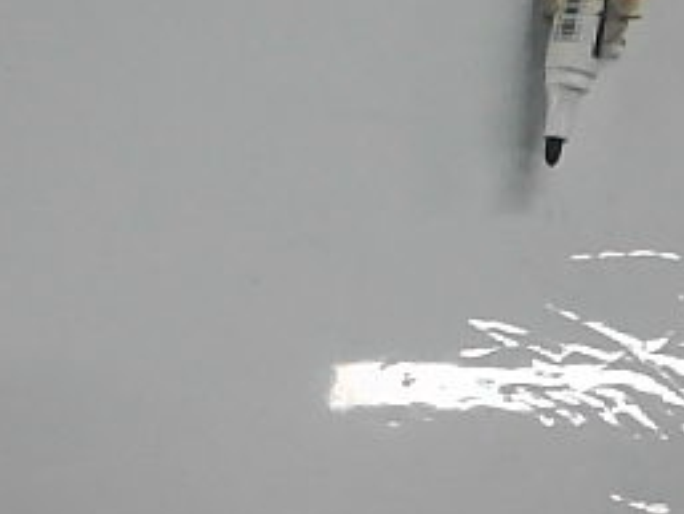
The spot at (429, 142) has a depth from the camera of 38.6 cm.
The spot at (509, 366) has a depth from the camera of 38.0 cm.
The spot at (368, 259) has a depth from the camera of 38.0 cm.
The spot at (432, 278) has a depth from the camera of 38.1 cm.
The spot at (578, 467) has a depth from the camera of 37.8 cm.
